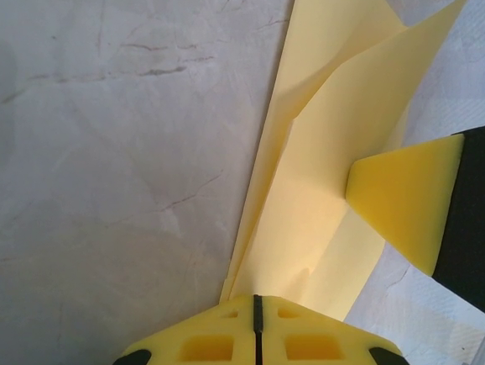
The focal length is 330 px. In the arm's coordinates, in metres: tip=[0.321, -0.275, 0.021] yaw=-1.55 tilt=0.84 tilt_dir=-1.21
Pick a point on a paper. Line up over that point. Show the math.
Paper: pixel (352, 69)
Where the gripper would land: (249, 308)
Offset right in the image ≈ 0.044 m
Offset up in the image ≈ 0.069 m
Image right, in the arm's axes = (cos(yaw), sin(yaw)) = (cos(-1.55), sin(-1.55)) = (0.021, -1.000)
Image up, in the arm's axes = (-sin(yaw), cos(yaw)) = (1.000, 0.021)
Move = offset right × image right + offset up × image up = 0.044 × (0.021, -1.000) + 0.069 × (1.000, 0.021) = (0.070, -0.043) m
Goal = tip + move = (0.321, -0.275) + (0.070, -0.043) = (0.391, -0.318) m
Distance to move = √(0.070² + (-0.043)²) = 0.082 m
Lined up before the move (within 0.02 m)? 0.082 ≥ 0.02, so no
